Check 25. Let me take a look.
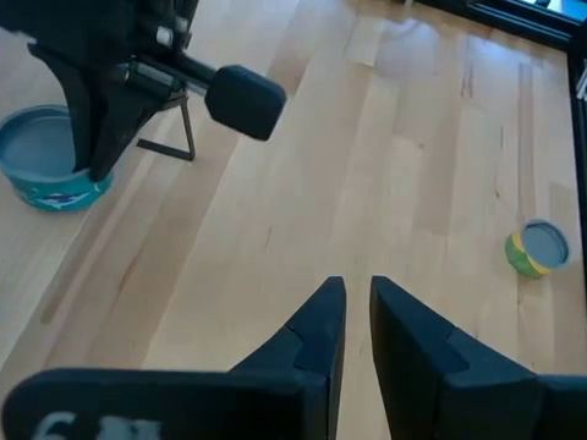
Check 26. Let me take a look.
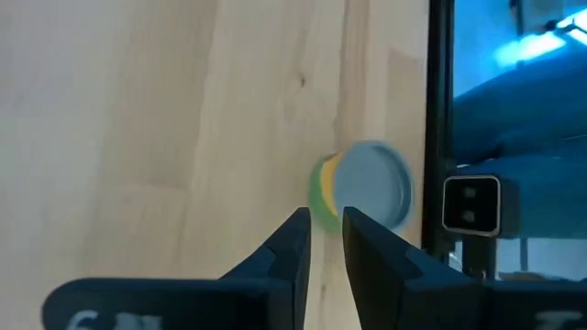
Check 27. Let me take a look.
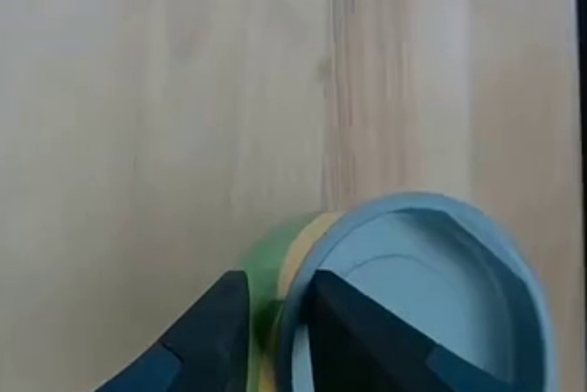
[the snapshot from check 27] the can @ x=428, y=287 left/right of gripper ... right
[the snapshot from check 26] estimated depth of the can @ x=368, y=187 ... 191 millimeters
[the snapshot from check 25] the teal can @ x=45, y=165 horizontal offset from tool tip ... left 183 millimeters
